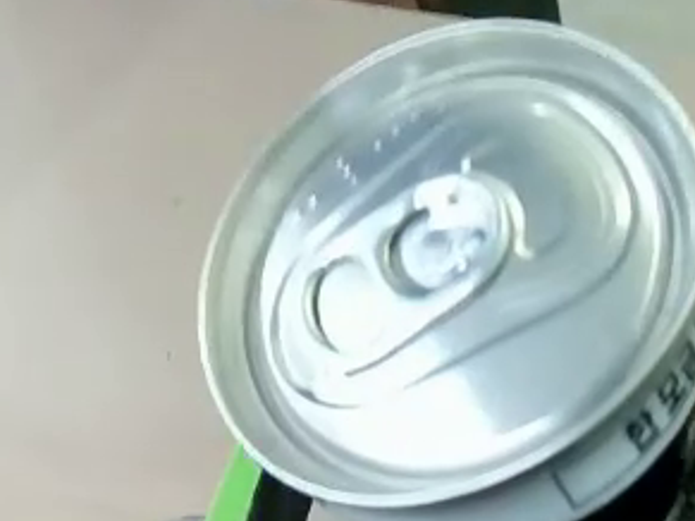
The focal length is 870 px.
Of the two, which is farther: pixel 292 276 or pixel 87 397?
pixel 87 397

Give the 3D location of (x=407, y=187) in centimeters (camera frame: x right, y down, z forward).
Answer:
(0.6, -0.8, 9.2)

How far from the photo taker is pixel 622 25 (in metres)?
1.293

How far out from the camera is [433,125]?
0.094m

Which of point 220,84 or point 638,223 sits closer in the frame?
point 638,223

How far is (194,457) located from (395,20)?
0.537 ft

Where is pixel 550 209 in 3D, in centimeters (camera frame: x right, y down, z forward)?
(2.0, -0.5, 8.3)

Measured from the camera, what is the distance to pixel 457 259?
0.277 feet

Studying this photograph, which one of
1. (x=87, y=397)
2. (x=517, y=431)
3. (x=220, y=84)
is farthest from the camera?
(x=220, y=84)

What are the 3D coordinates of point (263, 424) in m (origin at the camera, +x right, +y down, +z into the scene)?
(-0.009, 0.017, 0.088)

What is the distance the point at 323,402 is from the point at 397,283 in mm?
14

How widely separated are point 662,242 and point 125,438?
23.5 centimetres

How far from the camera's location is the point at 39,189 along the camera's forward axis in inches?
14.69

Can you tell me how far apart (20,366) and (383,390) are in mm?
277

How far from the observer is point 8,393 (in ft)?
1.059

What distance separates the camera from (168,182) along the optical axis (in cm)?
32.5

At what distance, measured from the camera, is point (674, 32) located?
1.237 m

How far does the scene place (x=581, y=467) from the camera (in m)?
0.075

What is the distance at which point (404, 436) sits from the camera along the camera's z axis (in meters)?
0.081

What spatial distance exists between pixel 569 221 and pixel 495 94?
1.9 cm

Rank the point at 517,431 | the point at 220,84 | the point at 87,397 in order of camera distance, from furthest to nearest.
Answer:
1. the point at 220,84
2. the point at 87,397
3. the point at 517,431

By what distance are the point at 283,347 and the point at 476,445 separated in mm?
25
